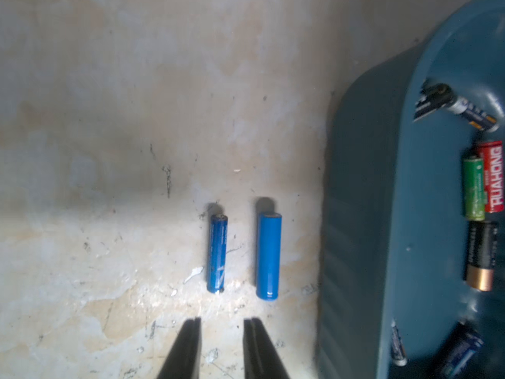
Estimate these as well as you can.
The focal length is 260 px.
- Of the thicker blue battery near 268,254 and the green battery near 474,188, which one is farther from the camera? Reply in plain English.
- Probably the green battery.
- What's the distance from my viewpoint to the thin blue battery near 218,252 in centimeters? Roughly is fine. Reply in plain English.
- Roughly 15 cm from the viewpoint.
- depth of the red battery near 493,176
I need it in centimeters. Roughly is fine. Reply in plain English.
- Looks like 18 cm.
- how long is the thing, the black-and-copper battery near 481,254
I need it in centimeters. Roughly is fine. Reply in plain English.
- It measures roughly 5 cm.
